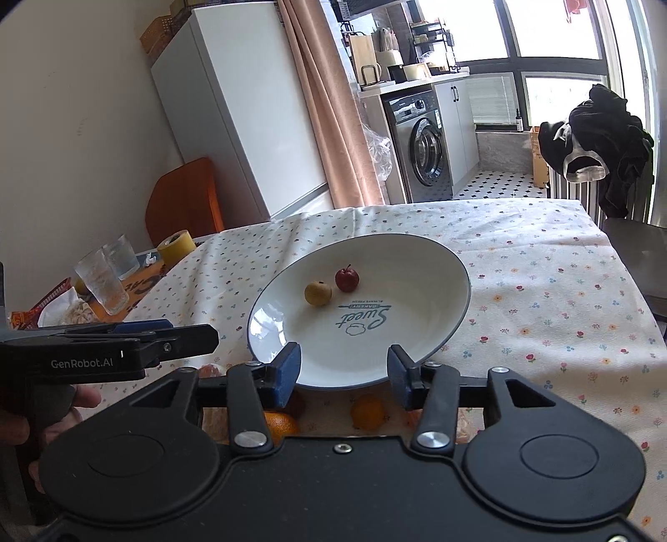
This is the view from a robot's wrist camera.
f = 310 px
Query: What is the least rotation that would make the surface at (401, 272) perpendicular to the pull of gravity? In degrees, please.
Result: 32
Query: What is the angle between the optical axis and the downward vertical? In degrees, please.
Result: 59
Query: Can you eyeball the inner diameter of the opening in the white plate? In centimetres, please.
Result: 19.6
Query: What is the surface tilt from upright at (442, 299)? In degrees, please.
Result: 51
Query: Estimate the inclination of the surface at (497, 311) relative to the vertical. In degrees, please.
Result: 90
